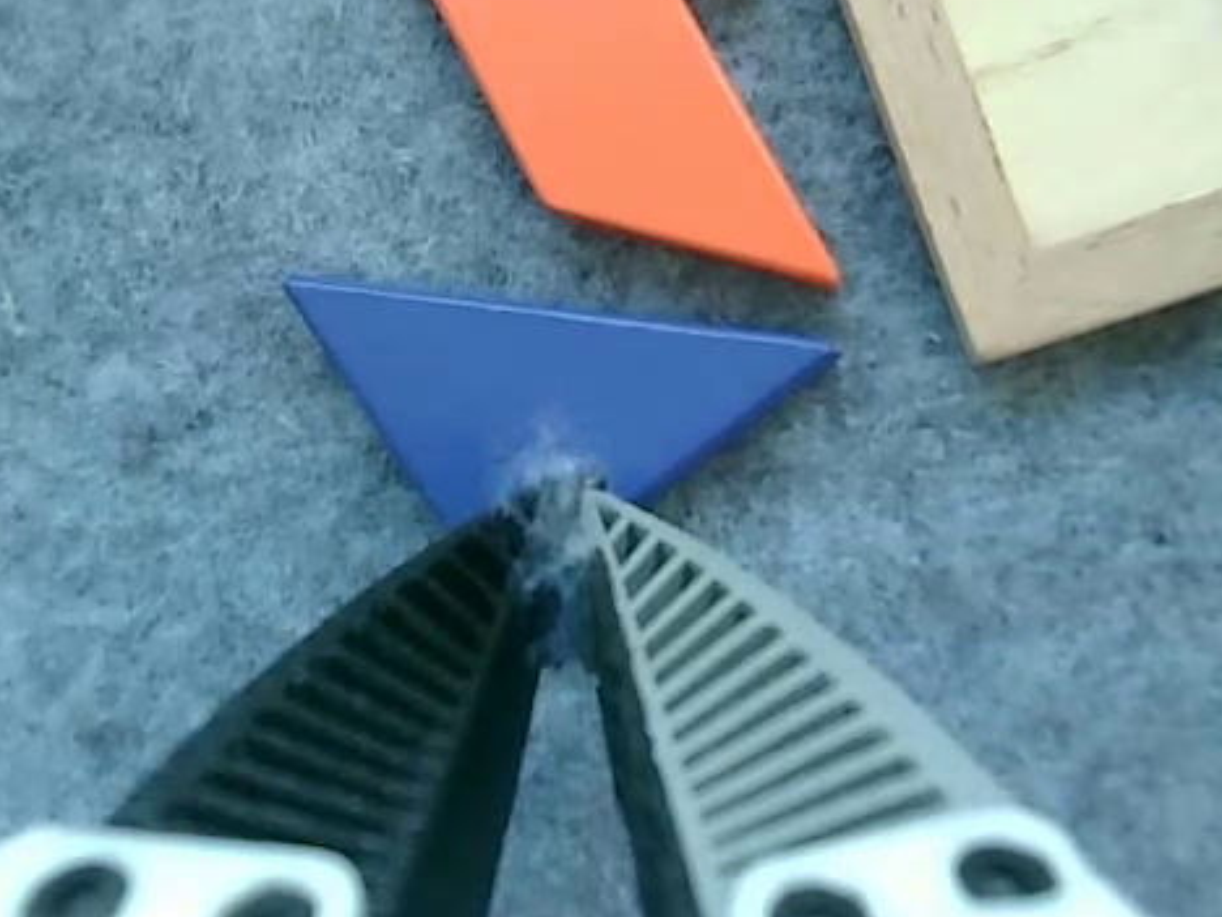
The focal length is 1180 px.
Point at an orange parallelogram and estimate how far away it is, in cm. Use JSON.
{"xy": [630, 131], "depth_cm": 13.4}
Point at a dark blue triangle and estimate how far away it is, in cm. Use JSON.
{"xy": [492, 398], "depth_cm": 13.4}
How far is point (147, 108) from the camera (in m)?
0.16
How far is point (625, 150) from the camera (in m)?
0.13
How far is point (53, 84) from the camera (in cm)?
16.0
